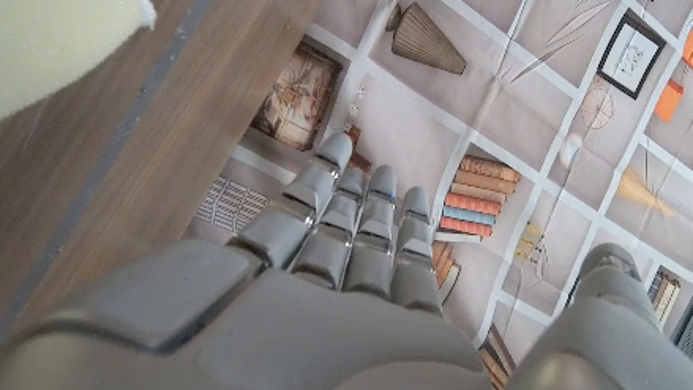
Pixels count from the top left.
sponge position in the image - (0, 22)
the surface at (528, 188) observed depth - 55.8 centimeters.
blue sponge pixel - Blue sponge not found.
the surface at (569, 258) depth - 57.0 centimeters.
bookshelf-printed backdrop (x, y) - (567, 54)
